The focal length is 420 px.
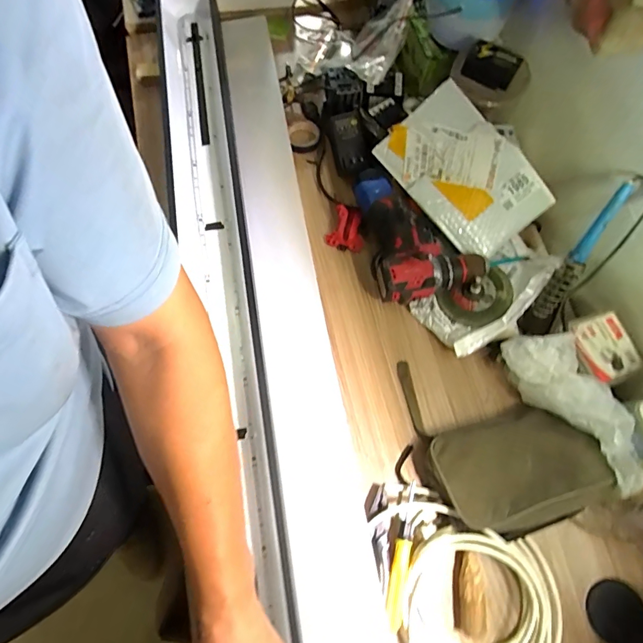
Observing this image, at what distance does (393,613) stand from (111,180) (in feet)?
1.685

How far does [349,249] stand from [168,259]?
0.405 meters

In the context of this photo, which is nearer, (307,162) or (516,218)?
(516,218)

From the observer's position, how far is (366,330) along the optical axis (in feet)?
1.968

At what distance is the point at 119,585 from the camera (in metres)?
1.232

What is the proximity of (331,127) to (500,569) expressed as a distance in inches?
25.53

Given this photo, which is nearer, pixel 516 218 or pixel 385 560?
pixel 385 560

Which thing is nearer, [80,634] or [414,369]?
[414,369]

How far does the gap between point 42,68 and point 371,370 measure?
488mm

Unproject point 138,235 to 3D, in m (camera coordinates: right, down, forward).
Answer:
(-0.100, -0.047, 0.226)

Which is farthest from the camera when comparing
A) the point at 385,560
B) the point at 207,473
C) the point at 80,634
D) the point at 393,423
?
the point at 80,634

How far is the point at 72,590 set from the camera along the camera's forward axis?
1.186 feet

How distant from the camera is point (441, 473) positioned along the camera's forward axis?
0.490 meters

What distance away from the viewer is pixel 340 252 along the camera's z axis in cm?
63.5

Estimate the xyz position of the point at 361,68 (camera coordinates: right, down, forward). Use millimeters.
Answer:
(61, -385, 632)

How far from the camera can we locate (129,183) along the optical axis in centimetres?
21.3

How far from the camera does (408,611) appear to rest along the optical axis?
476mm

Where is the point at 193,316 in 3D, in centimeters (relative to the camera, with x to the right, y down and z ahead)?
(-8.9, -0.4, 29.1)

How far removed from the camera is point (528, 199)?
59.1cm

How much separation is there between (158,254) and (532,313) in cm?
51.8

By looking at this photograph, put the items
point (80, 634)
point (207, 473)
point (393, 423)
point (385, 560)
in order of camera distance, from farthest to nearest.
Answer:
point (80, 634) → point (393, 423) → point (385, 560) → point (207, 473)

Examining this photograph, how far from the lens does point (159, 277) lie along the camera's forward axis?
0.250 meters

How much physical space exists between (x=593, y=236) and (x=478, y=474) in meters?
0.331
